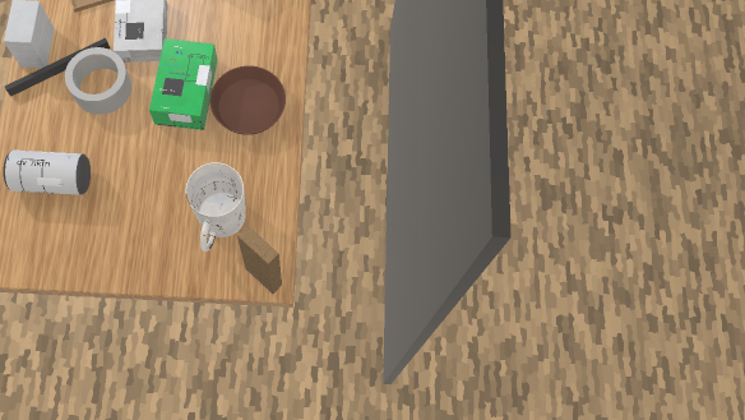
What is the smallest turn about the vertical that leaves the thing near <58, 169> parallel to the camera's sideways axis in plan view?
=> 2°.
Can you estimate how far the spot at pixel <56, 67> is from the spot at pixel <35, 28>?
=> 2.9in.
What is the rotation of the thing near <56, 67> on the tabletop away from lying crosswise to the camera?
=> 32°.
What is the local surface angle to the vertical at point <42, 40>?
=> 0°.
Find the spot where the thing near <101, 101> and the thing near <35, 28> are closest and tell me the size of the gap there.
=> 2.2in.
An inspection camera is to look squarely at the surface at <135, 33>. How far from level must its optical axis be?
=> 90°.
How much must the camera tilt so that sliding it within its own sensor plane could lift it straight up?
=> 70°.
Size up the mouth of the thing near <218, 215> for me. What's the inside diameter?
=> 3.3in.
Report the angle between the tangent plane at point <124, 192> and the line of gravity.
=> 90°.
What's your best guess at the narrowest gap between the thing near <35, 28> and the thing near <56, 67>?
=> 0.4in.
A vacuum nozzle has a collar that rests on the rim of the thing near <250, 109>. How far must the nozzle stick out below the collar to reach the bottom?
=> 1.0in.
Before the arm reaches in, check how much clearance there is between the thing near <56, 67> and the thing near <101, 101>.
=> 0.5in.
